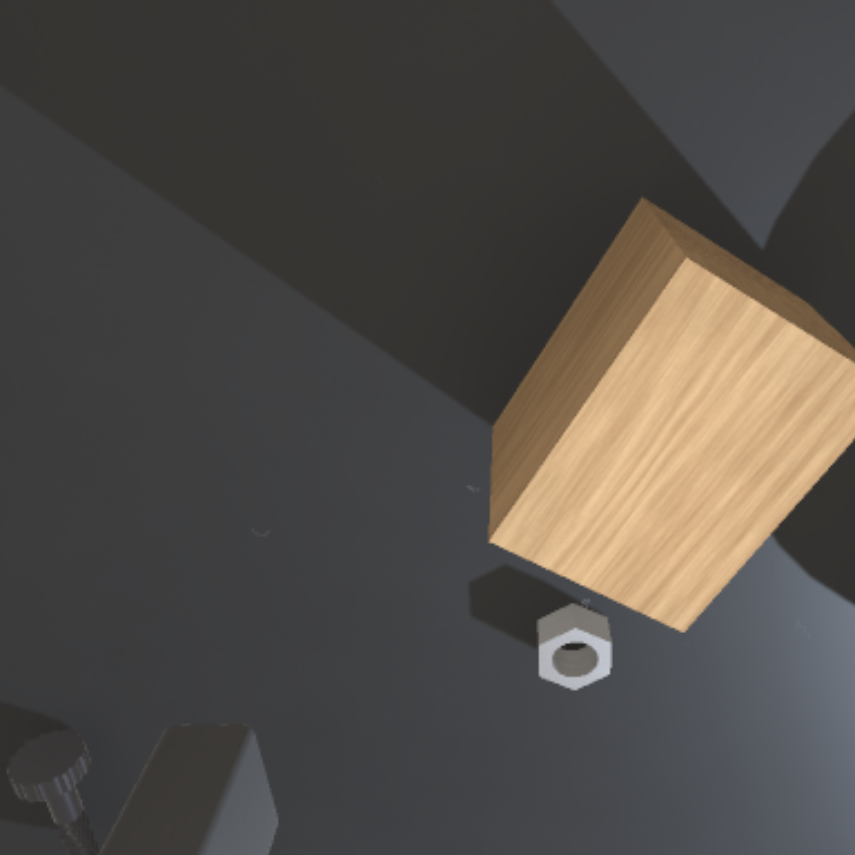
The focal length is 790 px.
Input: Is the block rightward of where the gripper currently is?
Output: yes
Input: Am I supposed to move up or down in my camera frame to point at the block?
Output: up
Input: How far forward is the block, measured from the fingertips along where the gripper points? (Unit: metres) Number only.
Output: 0.052
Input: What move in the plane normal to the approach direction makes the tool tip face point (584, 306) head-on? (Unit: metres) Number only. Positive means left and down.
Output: [0.003, -0.033]
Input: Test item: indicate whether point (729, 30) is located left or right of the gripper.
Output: right
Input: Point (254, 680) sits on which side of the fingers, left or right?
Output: left
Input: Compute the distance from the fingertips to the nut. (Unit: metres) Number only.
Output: 0.119
